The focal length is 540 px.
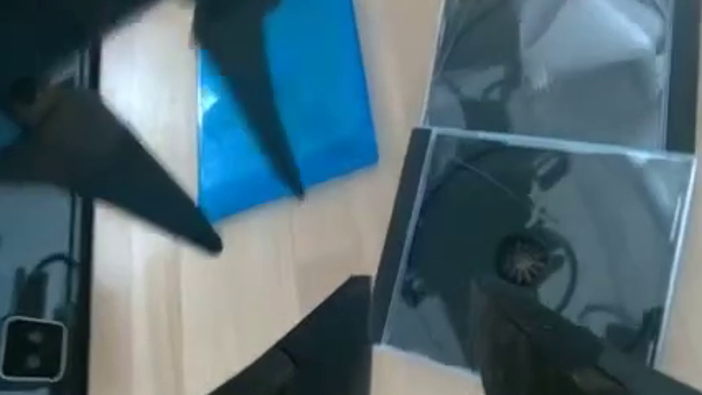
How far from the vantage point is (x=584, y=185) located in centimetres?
26.5

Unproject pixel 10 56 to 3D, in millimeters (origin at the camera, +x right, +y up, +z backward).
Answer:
(-85, 35, -138)

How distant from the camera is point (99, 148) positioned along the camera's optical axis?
6.28 inches

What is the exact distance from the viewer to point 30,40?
137 mm

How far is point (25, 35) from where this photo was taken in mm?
136

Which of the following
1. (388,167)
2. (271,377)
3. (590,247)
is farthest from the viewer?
(388,167)

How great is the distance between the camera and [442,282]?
0.921ft

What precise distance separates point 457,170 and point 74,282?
1.006 ft

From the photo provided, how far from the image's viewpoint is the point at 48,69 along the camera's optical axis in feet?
0.476

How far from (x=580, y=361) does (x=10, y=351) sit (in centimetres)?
40.8

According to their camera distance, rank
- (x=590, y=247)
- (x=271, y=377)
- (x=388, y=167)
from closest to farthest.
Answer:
(x=271, y=377) < (x=590, y=247) < (x=388, y=167)

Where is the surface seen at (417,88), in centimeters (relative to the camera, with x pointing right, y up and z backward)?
(4.3, 6.9, -33.7)

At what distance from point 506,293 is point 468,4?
0.289 metres

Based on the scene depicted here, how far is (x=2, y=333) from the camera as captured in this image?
37.0 centimetres

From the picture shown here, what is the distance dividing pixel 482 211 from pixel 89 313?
1.002ft

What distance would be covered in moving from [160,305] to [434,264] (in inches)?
7.96

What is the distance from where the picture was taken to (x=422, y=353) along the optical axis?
0.899 feet

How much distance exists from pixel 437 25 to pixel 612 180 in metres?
0.152

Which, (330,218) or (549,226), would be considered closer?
(549,226)

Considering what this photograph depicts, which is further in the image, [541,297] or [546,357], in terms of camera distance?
[541,297]

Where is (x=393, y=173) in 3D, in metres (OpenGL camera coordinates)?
(0.026, 0.014, -0.325)

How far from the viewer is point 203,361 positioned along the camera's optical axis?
343 millimetres

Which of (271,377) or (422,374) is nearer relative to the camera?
(271,377)
